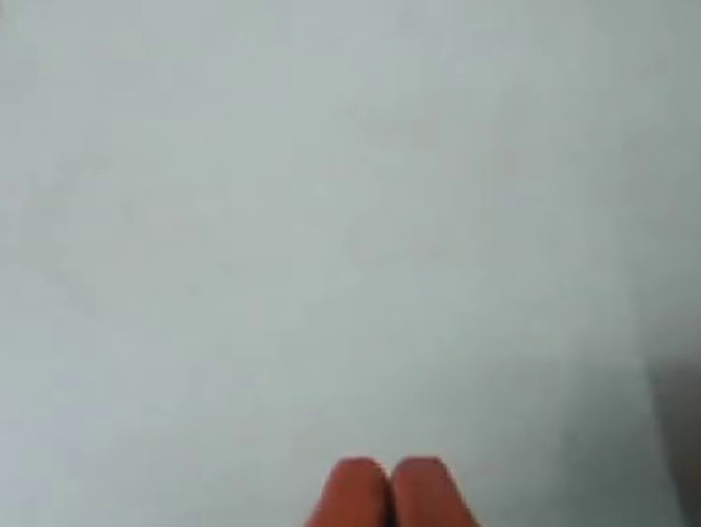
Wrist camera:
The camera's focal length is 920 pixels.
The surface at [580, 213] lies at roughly 187 mm from the camera.
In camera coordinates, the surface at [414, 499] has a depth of 101 mm.
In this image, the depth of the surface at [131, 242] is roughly 177 mm.
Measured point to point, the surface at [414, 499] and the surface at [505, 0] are 122 mm apart.
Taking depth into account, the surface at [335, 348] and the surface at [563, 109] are 68 mm apart.
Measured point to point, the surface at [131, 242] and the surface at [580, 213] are 89 mm apart.
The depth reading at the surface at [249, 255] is 179 mm.
